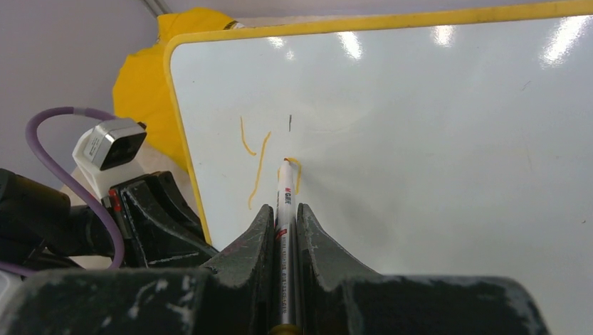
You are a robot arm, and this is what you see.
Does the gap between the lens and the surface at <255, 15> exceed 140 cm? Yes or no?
no
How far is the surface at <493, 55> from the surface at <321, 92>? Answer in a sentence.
The direct distance between the surface at <493, 55> and the surface at <321, 92> works out to 8.3 cm.
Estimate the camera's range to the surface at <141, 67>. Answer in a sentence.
From the lens, the surface at <141, 67> is about 54.0 cm away.
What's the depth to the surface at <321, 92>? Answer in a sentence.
The camera depth at the surface at <321, 92> is 17.4 cm.
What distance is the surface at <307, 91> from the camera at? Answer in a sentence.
Measured from the camera, the surface at <307, 91> is 17.8 cm away.
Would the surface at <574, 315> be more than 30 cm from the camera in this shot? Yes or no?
no
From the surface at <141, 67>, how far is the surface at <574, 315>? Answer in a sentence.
The surface at <574, 315> lies at a distance from the surface at <141, 67> of about 62.0 cm.
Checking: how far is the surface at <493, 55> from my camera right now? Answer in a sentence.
The surface at <493, 55> is at a depth of 12.8 cm.
